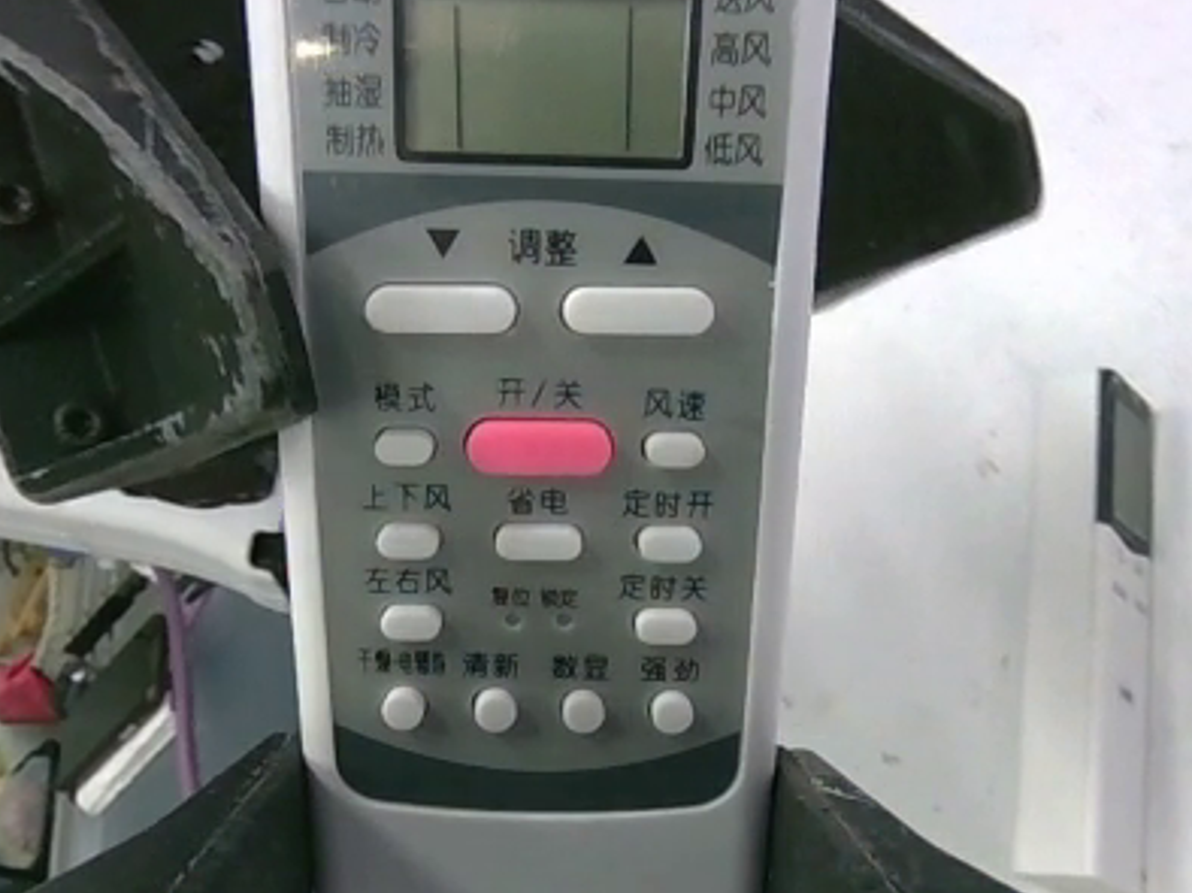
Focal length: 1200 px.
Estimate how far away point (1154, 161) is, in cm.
39.5
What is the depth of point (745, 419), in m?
0.119
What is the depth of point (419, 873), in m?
0.134
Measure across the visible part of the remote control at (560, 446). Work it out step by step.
Real size ≈ 5.2 cm
Opposite edges: (282, 446), (797, 446)
Apparent size = 797 - 282 = 515 px
